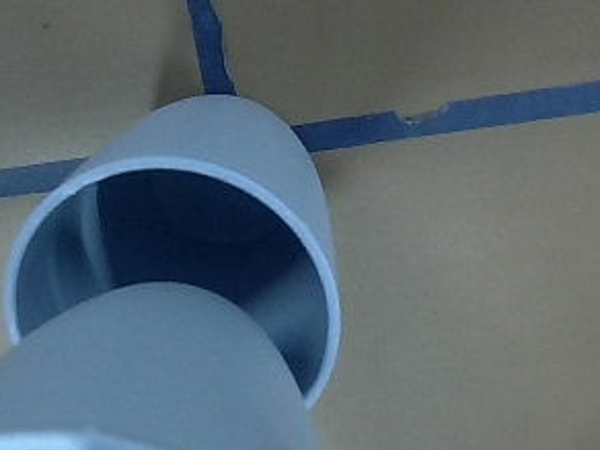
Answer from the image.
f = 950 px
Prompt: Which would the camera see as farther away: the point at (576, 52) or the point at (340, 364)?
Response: the point at (340, 364)

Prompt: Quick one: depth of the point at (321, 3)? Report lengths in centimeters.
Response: 28.9 cm

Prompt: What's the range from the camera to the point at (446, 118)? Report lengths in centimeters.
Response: 30.0 cm

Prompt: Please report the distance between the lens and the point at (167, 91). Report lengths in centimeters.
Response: 30.2 cm

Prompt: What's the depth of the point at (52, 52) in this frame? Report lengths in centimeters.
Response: 30.0 cm

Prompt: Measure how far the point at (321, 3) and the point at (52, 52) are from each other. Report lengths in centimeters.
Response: 8.7 cm

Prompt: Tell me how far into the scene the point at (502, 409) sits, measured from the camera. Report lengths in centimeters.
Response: 34.0 cm

